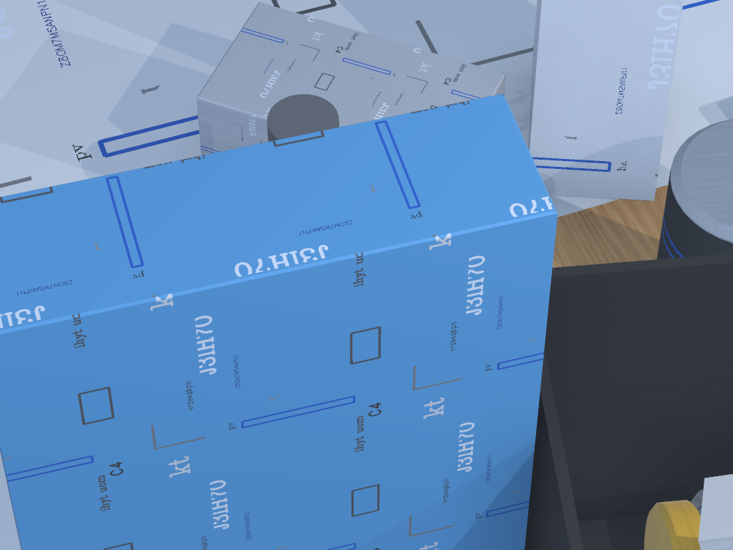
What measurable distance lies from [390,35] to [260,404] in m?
0.47

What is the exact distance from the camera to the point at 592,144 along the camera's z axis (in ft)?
3.50

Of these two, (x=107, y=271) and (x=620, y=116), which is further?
(x=620, y=116)

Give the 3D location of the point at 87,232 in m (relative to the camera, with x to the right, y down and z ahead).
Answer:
(-0.086, -0.013, 0.698)

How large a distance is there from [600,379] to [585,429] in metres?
0.03

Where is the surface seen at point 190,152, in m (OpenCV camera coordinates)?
(-0.087, -0.060, 1.116)

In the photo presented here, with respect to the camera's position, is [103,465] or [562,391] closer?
[103,465]

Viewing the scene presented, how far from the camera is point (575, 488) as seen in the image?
0.95 meters

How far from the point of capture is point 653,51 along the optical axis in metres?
1.02

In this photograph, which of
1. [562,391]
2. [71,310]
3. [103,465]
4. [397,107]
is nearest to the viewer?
[71,310]

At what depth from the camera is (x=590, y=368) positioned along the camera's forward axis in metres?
0.89

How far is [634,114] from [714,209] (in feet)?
0.39

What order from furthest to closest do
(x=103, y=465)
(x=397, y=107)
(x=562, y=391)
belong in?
(x=397, y=107)
(x=562, y=391)
(x=103, y=465)

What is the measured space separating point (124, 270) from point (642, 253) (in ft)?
1.43

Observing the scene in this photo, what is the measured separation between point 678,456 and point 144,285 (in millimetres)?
333

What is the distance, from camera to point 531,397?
0.78m

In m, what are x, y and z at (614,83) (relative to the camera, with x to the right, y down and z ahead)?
(0.114, -0.088, 1.035)

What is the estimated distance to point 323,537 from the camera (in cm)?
80.5

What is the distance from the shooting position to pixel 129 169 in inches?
43.65

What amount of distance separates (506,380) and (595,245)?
1.058 feet

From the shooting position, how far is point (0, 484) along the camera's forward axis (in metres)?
0.99

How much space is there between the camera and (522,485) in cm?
81.7
